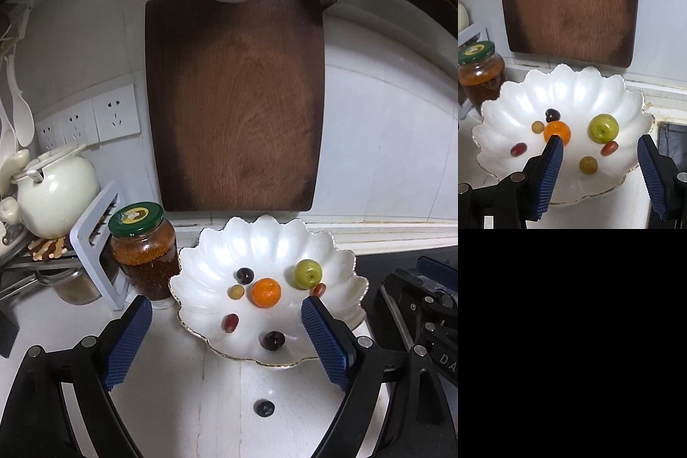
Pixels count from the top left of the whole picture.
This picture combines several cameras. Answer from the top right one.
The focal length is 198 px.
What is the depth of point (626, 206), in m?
0.24
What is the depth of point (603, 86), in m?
0.39
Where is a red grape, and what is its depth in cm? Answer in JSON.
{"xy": [518, 149], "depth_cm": 28.8}
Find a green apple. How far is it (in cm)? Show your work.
Location: (603, 128)
Endpoints: (600, 144), (606, 113)
Apparent size = sqrt((606 - 600)**2 + (144 - 113)**2) = 32 px
Real size ~ 4.9 cm
Depth = focal length * real size / apparent size = 198 * 4.9 / 32 = 30.3 cm
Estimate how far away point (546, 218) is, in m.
0.22
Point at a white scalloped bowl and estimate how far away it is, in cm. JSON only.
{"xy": [572, 87], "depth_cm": 40.2}
